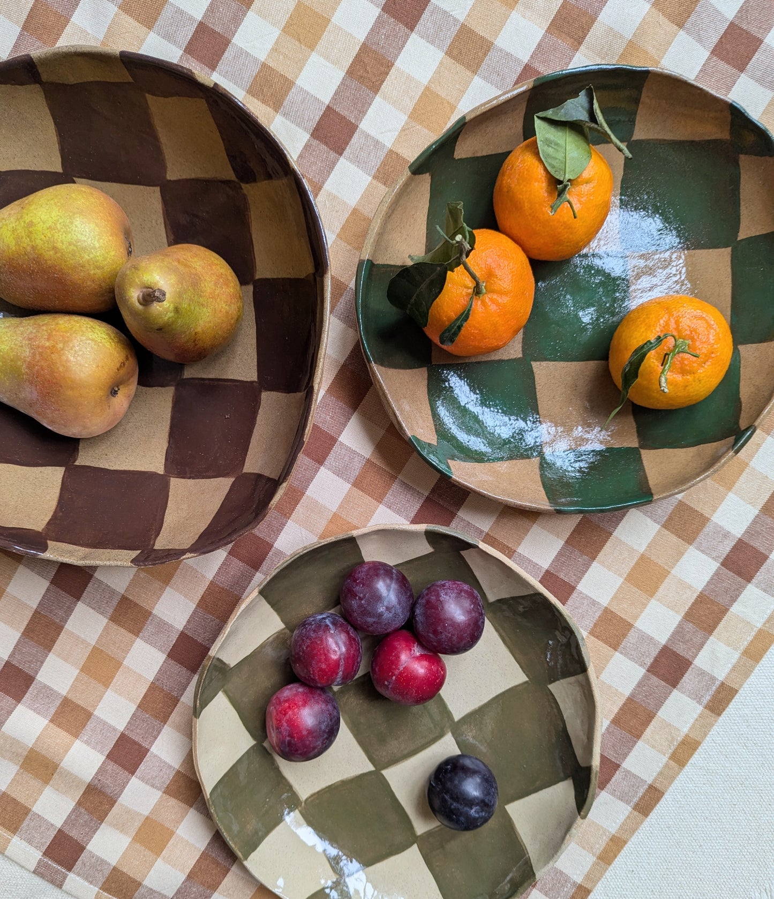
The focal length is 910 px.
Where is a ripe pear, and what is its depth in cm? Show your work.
Location: (180, 301)
Edges: (116, 282), (239, 319)
Apparent span = sqrt((239 - 116)**2 + (319 - 282)**2) = 128 px
Real span ~ 7.4 cm
Depth = focal length * real span / apparent span = 910 * 7.4 / 128 = 52.6 cm
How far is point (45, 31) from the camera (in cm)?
59.6
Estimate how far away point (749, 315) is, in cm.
59.3
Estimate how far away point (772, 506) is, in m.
0.630
